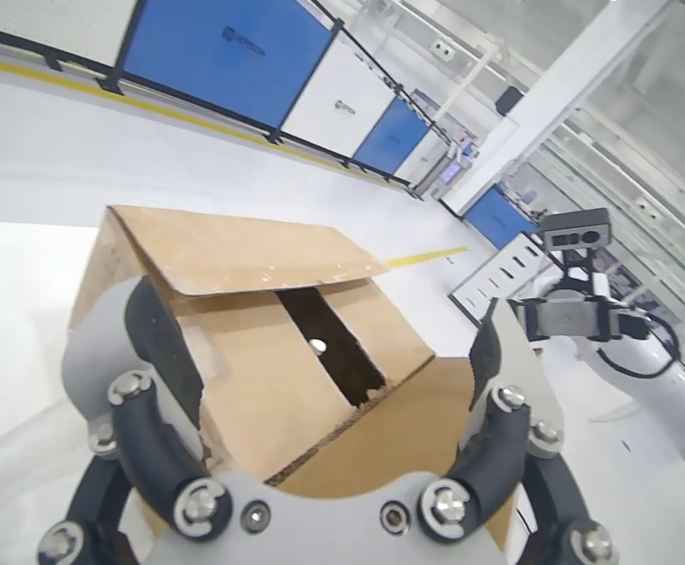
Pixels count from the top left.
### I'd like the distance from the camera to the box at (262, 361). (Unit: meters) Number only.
0.243

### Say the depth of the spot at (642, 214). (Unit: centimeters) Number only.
519.2

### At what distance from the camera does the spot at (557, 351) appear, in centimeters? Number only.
382.4

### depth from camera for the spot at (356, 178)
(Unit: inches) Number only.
153.3

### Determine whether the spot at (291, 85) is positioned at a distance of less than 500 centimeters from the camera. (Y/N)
Y

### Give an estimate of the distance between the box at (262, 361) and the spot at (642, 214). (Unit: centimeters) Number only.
696.8

